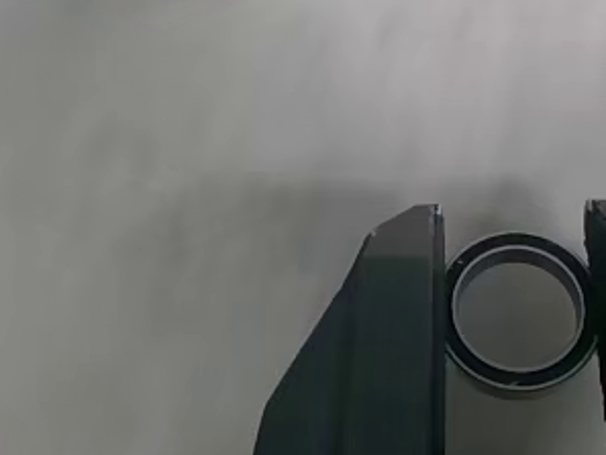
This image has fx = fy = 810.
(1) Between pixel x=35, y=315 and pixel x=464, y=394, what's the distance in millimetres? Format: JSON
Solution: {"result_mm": 59}
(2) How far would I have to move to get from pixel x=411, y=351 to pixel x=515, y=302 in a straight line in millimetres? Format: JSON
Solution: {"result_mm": 42}
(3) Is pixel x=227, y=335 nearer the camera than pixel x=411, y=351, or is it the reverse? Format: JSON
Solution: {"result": "pixel x=411, y=351"}
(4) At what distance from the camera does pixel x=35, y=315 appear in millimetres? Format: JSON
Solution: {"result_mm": 118}
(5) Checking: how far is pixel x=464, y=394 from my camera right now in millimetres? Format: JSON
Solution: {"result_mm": 96}
